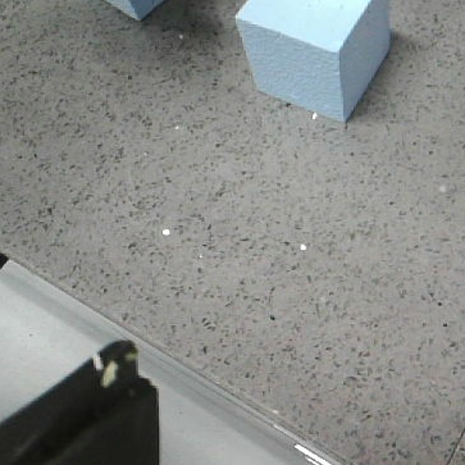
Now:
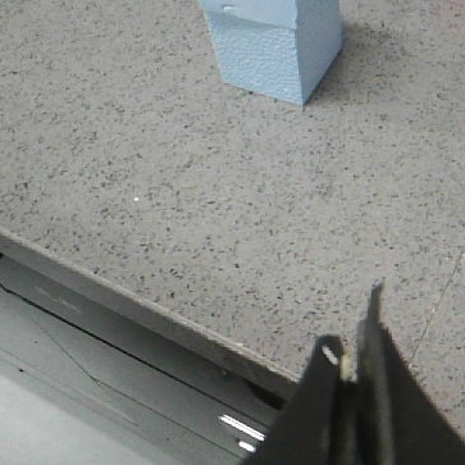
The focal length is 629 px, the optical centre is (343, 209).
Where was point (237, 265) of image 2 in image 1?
[273, 317]
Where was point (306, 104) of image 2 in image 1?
[349, 120]
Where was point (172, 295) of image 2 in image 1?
[204, 349]
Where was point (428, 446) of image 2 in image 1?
on the gripper
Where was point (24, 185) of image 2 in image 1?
[48, 211]
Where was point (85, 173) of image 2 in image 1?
[111, 199]
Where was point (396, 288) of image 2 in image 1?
[444, 354]
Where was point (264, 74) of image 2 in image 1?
[303, 89]
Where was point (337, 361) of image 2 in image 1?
on the gripper
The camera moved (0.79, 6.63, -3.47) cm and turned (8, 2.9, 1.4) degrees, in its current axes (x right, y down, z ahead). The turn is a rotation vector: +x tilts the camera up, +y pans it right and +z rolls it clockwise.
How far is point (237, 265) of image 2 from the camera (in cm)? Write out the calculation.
Match in image 1: (273, 317)
Lens distortion: small
Corrected for the turn = (273, 317) rotated by (-8, -2.9, -1.4) degrees = (241, 414)
Parallax in y = 414 - 265 = 149 px
Pixels from centre = 414 - 209 = 205 px
Depth = (focal length * move down - pixels from centre * move ahead) / parallax = (629 * 6.63 - 205 * (-3.47)) / 149 = (4170.27 - (-711.35)) / 149 = 4881.62 / 149 = 32.8 cm
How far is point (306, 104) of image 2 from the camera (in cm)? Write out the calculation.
Match in image 1: (349, 120)
Lens distortion: small
Corrected for the turn = (349, 120) rotated by (-8, -2.9, -1.4) degrees = (316, 209)
Parallax in y = 209 - 104 = 105 px
Pixels from centre = 209 - 209 = 0 px
Depth = (focal length * move down - pixels from centre * move ahead) / parallax = (629 * 6.63 - 0 * (-3.47)) / 105 = (4170.27 - 0) / 105 = 4170.27 / 105 = 39.7 cm
